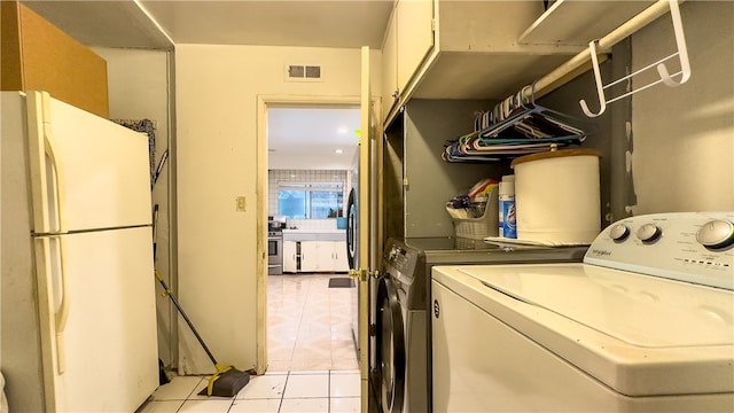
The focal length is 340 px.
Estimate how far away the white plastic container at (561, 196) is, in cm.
110.9
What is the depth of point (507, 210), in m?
1.322
